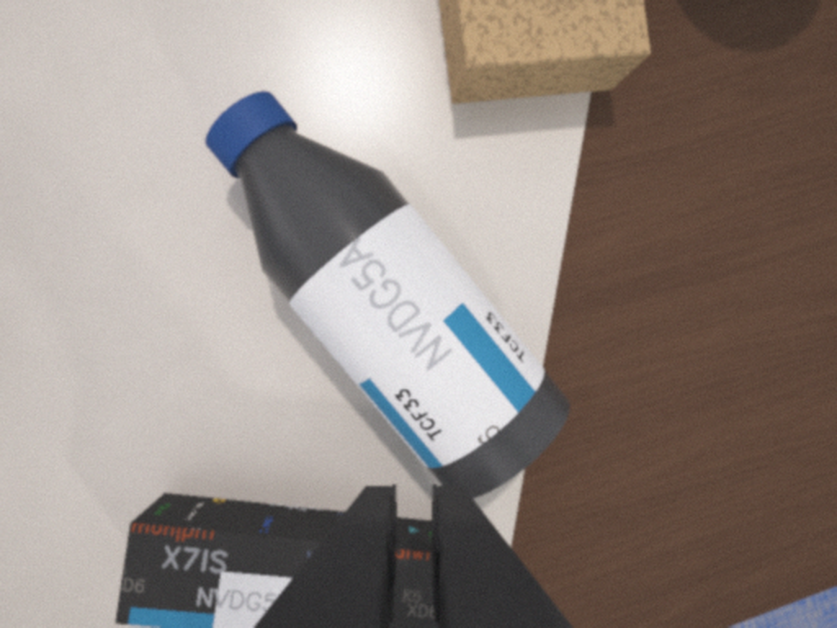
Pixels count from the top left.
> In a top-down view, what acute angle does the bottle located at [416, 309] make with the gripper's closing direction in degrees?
50 degrees.
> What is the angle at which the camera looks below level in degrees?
84 degrees.
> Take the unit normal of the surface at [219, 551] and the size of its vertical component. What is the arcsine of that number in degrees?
90 degrees.
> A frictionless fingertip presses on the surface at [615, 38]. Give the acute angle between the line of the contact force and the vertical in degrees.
0 degrees.
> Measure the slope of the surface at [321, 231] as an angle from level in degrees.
8 degrees.
